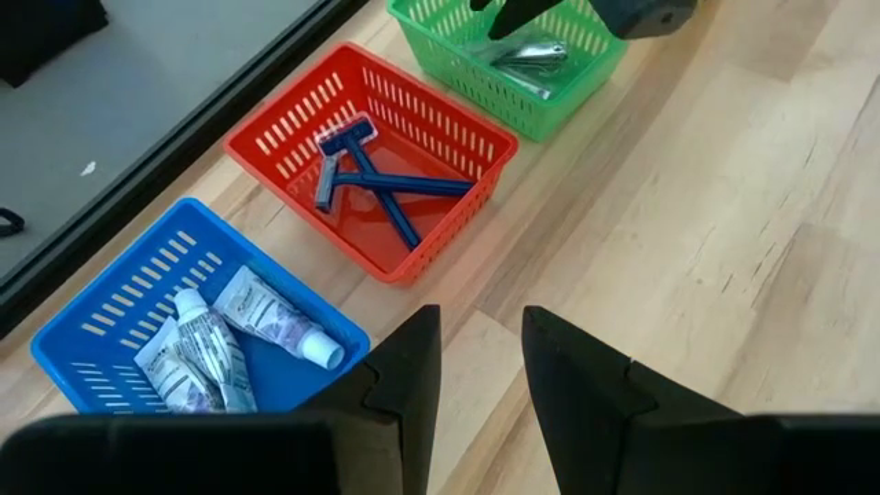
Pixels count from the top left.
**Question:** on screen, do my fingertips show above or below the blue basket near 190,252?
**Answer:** Below.

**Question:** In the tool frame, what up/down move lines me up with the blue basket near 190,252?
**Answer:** 0.039m down.

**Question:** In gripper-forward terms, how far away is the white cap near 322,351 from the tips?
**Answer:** About 0.119m.

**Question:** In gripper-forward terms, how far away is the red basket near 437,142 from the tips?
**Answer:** About 0.214m.

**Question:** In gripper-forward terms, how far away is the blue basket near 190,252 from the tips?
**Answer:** About 0.162m.

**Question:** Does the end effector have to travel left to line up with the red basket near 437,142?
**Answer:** Yes.

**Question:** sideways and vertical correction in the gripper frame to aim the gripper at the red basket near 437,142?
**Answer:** 0.015m to the left, 0.022m up.

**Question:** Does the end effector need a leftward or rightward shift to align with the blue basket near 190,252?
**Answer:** Left.

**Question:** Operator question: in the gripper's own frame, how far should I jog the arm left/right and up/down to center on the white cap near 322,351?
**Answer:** 0.079m to the left, 0.083m down.

